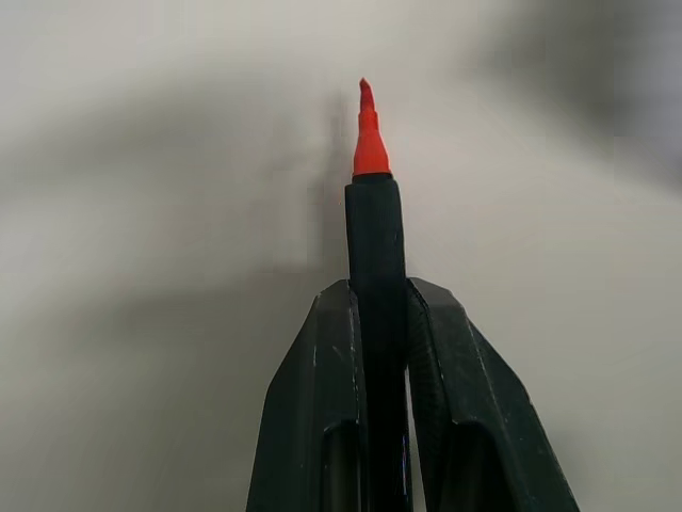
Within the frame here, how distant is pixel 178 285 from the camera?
0.368 feet

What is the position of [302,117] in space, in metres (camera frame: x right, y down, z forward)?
(-0.012, -0.042, 0.126)

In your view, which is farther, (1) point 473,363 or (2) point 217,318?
(2) point 217,318

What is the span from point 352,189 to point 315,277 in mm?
28

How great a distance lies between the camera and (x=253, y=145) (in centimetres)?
12.5

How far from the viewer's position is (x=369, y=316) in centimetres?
8.9

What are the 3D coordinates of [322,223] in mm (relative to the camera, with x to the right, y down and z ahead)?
(-5, -9, 115)

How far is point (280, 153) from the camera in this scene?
0.123m

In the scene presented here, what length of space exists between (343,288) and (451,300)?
0.023 metres

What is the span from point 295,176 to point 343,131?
20 millimetres

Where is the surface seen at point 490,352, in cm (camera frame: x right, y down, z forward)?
(2.5, 1.6, 6.9)

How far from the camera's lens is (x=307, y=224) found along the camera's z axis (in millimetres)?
116

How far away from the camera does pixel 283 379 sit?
0.220 feet

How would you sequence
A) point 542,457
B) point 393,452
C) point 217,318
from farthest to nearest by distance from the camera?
point 217,318 → point 393,452 → point 542,457

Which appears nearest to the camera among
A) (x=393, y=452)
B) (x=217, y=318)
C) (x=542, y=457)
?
(x=542, y=457)

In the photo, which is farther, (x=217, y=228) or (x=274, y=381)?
(x=217, y=228)

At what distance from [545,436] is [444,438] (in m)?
0.014

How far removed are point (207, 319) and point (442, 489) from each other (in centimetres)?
6.9

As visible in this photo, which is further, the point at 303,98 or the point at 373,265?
the point at 303,98

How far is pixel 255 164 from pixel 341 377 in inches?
3.07

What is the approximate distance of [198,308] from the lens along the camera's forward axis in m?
0.109

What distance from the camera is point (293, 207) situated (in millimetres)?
118

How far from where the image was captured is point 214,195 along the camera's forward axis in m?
0.120
